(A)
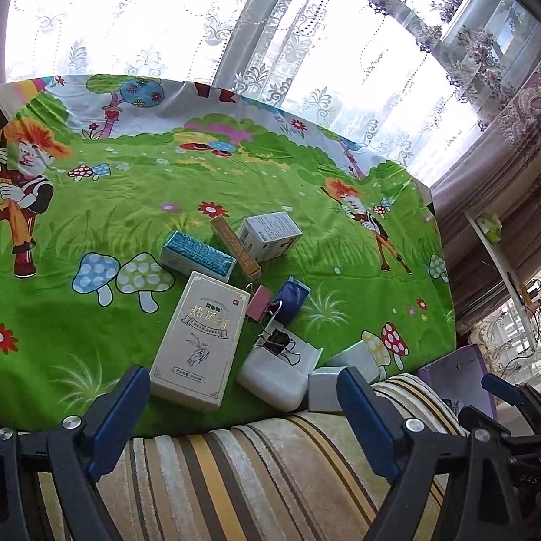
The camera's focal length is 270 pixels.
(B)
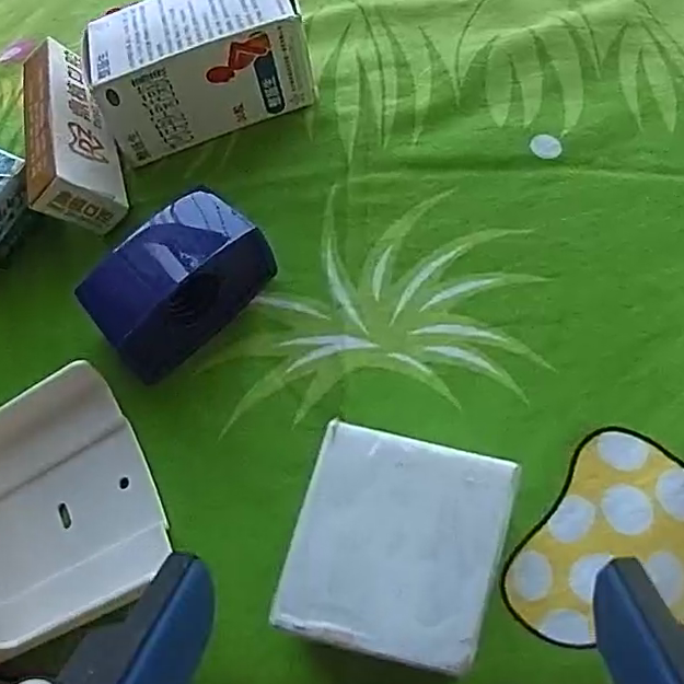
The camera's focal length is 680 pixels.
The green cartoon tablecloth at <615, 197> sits 0.195 m from the camera.
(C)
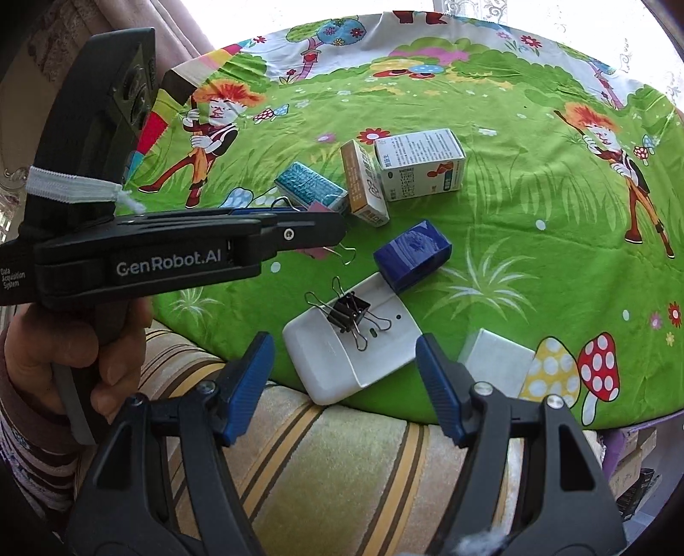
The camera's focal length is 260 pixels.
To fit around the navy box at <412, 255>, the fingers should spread 0.034 m.
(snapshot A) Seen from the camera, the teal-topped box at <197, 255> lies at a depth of 0.254 m.
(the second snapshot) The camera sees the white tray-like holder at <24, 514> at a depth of 0.164 m.
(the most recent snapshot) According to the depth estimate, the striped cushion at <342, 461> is 0.109 m from the camera.
